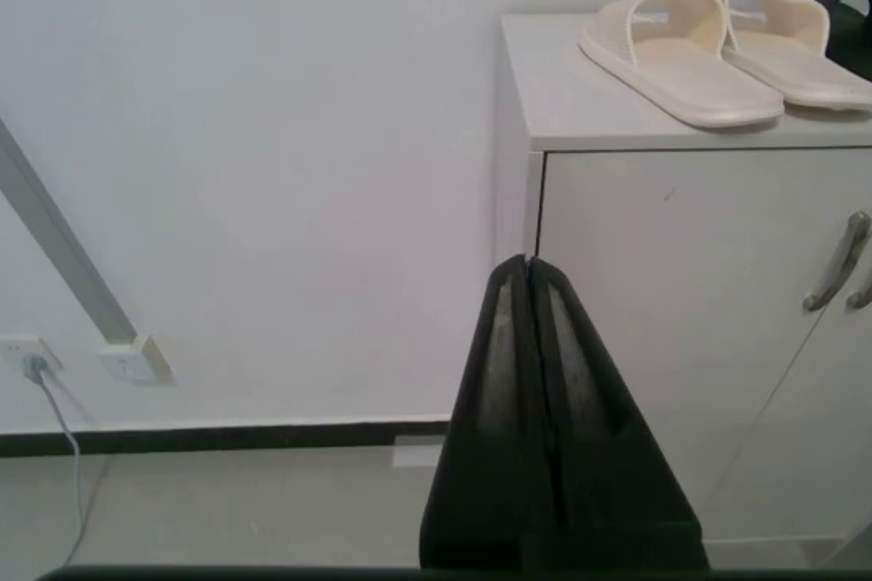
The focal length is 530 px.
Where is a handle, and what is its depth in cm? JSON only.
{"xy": [858, 233], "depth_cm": 41.1}
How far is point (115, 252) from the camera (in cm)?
75.0
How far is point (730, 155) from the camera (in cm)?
36.6
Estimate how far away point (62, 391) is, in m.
0.93
